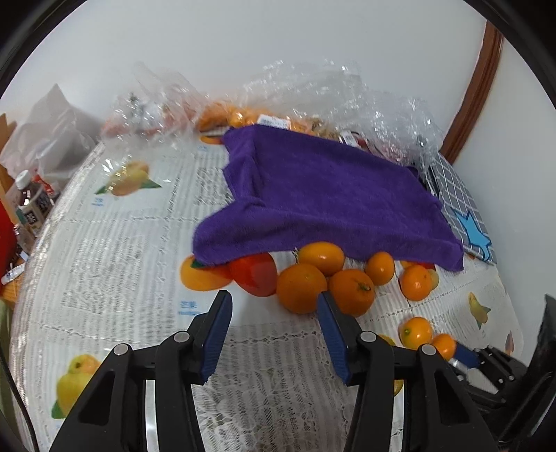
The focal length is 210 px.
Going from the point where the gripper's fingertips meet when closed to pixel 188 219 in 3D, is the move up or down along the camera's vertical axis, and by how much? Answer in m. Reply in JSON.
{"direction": "up", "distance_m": 0.057}

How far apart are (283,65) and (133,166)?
328 millimetres

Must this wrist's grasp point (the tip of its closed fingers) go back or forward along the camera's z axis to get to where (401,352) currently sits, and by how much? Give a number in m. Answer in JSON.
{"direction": "back", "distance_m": 0.067}

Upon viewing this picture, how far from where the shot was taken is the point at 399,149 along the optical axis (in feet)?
1.273

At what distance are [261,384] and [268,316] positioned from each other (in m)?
0.054

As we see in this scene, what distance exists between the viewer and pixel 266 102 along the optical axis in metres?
0.349

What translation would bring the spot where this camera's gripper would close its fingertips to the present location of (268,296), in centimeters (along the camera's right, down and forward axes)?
(-0.5, 1.0, 3.9)

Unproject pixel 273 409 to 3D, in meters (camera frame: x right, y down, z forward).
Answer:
(0.000, 0.114, 0.112)

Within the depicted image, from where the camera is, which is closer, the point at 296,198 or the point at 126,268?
the point at 126,268

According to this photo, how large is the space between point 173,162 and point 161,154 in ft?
0.107

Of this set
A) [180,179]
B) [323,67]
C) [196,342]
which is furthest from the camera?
[323,67]

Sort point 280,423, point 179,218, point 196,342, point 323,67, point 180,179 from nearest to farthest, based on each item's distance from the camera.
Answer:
point 196,342 < point 280,423 < point 179,218 < point 180,179 < point 323,67

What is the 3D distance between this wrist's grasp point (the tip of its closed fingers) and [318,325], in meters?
0.059

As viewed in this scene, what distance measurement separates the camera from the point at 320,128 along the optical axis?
378 millimetres

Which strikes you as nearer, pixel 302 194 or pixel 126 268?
pixel 126 268

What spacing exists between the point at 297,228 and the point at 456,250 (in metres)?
0.259

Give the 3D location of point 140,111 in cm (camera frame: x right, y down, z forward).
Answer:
(-19.7, -19.1, 22.5)

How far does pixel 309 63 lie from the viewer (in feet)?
1.035

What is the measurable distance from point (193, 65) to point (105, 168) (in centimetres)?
30.4

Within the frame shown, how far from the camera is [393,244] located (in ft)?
0.700

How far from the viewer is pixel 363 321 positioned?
6.87 inches

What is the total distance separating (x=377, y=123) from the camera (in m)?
0.388

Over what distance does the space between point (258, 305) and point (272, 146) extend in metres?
0.241

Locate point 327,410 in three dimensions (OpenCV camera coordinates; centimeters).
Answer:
(3.8, 12.3, 11.6)

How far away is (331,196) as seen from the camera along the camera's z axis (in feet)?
0.900

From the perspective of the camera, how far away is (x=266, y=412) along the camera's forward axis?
109 millimetres
